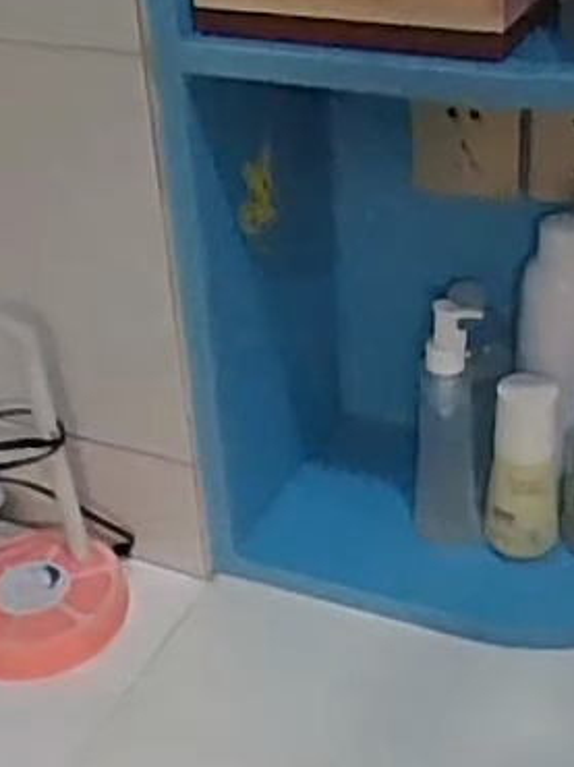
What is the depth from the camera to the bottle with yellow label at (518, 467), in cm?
90.5
